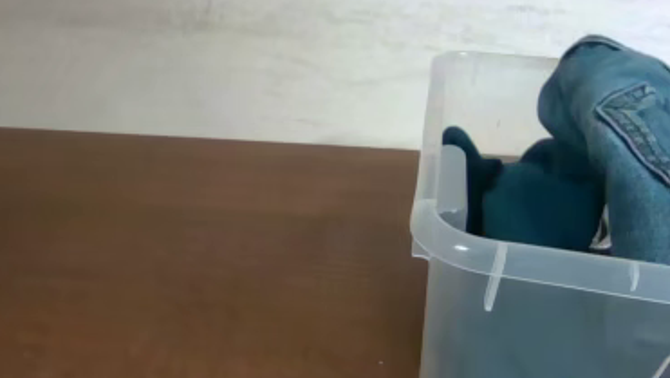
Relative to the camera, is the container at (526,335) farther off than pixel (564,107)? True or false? false
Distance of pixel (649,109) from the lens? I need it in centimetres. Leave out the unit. 32.1
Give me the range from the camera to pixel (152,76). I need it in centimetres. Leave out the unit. 60.8
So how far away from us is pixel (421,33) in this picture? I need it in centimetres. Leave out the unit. 58.2
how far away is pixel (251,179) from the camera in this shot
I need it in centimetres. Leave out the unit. 55.1
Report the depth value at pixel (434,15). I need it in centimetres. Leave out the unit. 57.4
